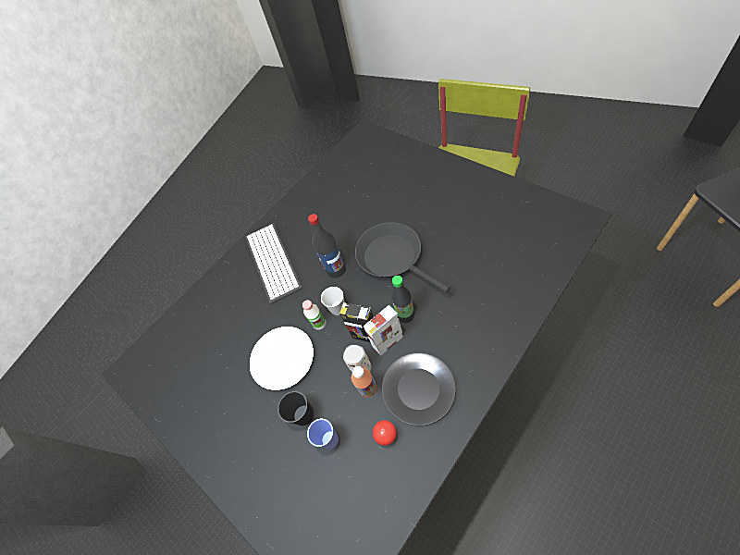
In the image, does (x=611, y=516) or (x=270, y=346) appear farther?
(x=611, y=516)

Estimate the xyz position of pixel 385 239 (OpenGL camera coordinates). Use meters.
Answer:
(0.058, 0.146, -1.580)

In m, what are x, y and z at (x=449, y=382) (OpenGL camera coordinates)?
(0.237, -0.314, -1.247)

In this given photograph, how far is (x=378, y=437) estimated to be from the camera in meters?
1.16

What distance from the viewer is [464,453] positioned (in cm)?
190.0

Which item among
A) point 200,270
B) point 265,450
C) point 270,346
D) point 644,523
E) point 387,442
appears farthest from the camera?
point 200,270

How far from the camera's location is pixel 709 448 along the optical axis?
174.7 cm

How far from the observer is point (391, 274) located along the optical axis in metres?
1.49

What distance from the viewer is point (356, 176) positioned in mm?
1788

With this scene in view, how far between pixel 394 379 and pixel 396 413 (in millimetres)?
102

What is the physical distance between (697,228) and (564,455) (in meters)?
1.48

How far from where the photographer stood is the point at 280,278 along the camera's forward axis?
155.4cm

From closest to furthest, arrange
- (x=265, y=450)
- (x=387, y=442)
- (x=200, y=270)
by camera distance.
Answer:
(x=387, y=442) < (x=265, y=450) < (x=200, y=270)

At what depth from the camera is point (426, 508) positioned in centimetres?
110.0

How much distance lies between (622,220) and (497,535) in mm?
1794

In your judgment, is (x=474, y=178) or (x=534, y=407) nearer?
(x=474, y=178)

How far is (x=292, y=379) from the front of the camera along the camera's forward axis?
4.392 feet

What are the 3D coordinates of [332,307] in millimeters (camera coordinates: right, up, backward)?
(-124, -99, -1377)

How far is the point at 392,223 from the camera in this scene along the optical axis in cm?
156.3

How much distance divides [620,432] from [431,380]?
3.729 ft

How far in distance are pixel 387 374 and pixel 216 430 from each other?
565 mm

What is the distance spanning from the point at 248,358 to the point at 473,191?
1043 mm
